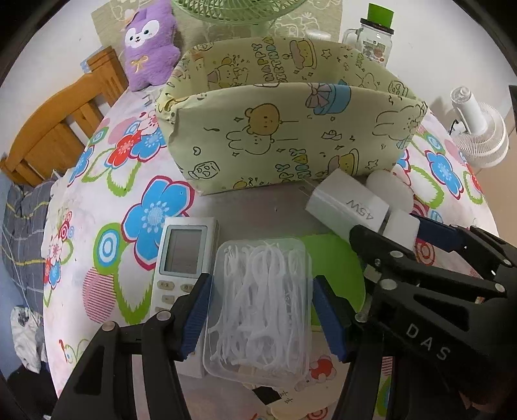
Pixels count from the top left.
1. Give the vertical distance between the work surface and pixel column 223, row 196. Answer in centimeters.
~0 centimetres
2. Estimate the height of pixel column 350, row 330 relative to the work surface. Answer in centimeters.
~7 centimetres
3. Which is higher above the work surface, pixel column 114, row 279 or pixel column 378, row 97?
Pixel column 378, row 97
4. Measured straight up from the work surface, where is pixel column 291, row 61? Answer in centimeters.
~6 centimetres
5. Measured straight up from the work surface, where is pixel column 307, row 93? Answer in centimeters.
~10 centimetres
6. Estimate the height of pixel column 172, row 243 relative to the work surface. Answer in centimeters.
~2 centimetres
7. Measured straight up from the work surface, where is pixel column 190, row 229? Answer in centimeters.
~2 centimetres
